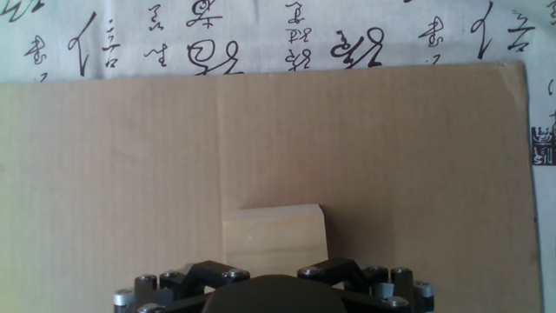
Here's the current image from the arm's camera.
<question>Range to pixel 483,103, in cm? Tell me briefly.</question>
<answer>In camera coordinates, pixel 483,103 has a depth of 28.8 centimeters.</answer>
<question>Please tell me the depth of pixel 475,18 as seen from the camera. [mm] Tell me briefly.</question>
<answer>In this image, the depth of pixel 475,18 is roughly 284 millimeters.</answer>
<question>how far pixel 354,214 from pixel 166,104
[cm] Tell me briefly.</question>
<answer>The Euclidean distance from pixel 354,214 to pixel 166,104 measures 16.3 centimeters.</answer>
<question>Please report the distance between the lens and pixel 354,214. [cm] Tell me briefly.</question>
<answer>The estimated depth of pixel 354,214 from the camera is 28.6 centimeters.</answer>
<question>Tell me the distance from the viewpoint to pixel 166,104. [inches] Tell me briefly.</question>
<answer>Pixel 166,104 has a depth from the camera of 11.7 inches.</answer>
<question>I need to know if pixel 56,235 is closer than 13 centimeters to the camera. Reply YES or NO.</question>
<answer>NO</answer>
